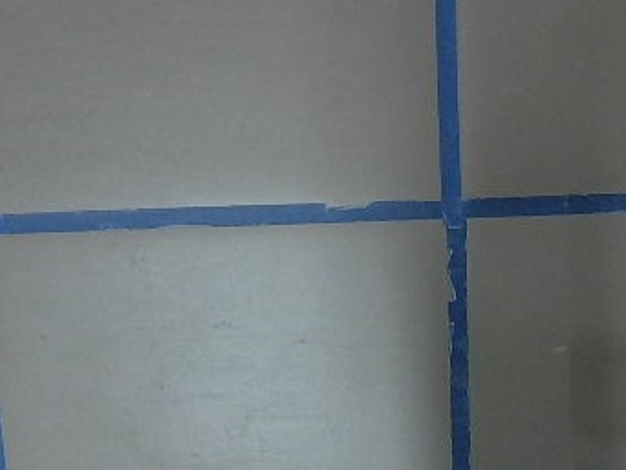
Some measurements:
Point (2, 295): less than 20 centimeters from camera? no
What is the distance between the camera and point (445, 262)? ~42.1 centimeters
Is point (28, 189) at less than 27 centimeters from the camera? no
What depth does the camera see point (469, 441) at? ~43.2 centimeters
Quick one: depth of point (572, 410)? ~42.4 centimeters
